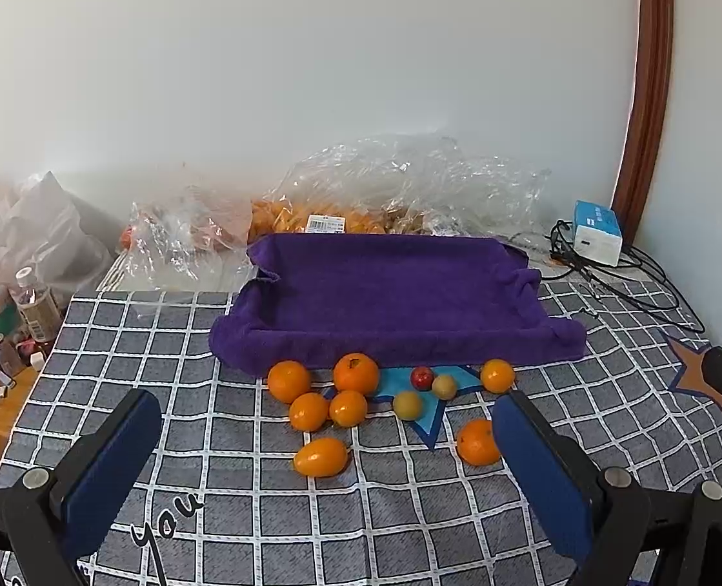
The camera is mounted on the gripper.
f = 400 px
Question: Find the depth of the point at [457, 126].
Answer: approx. 24.6 inches

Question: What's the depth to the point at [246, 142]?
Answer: approx. 23.7 inches

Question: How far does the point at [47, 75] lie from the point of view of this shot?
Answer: approx. 18.3 inches

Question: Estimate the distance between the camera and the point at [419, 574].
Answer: approx. 8.9 inches

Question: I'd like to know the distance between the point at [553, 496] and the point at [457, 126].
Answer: approx. 25.7 inches

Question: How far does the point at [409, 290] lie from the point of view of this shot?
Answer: approx. 19.6 inches

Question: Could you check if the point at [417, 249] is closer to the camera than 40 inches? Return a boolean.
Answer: true

